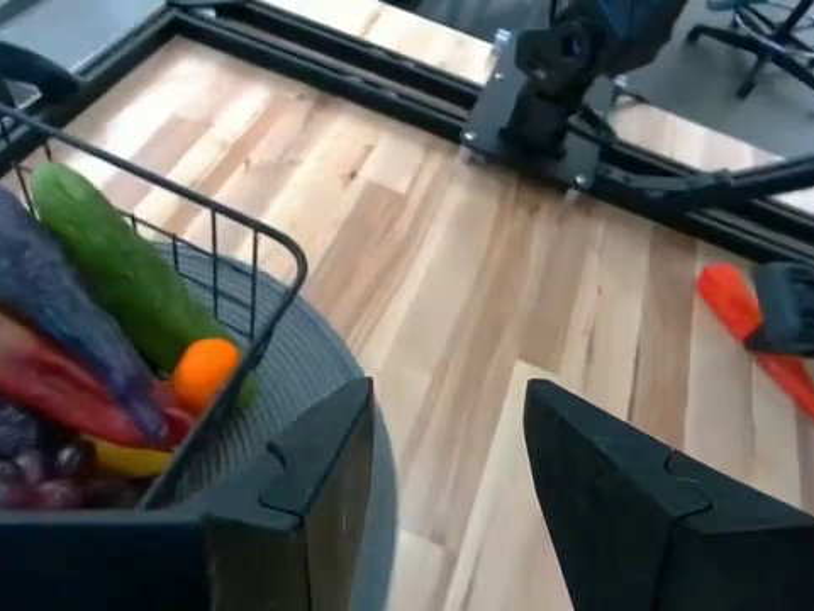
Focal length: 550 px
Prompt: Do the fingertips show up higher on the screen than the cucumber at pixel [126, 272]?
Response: no

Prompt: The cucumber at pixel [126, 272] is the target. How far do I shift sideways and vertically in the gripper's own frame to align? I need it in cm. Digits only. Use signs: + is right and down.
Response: [-15.7, 2.3]

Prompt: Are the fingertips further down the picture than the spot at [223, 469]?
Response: no

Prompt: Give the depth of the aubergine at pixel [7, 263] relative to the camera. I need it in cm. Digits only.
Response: 24.6

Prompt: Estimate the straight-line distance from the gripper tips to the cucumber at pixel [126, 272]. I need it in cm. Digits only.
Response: 23.7

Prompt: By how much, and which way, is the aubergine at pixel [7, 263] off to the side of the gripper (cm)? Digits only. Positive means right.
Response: -19.2

